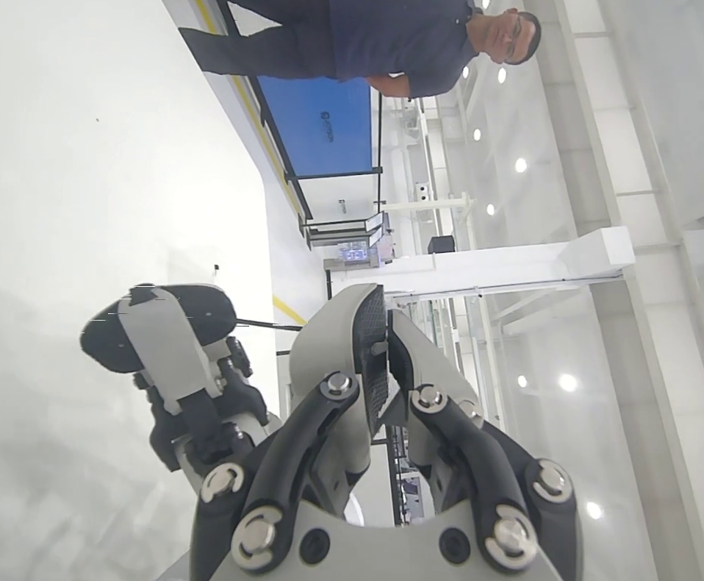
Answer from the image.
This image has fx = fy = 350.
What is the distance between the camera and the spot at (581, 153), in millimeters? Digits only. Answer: 3027
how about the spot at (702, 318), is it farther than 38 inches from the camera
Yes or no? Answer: yes
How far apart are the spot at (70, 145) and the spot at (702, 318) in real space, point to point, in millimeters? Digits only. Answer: 3139
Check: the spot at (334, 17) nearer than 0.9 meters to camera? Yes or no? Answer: no
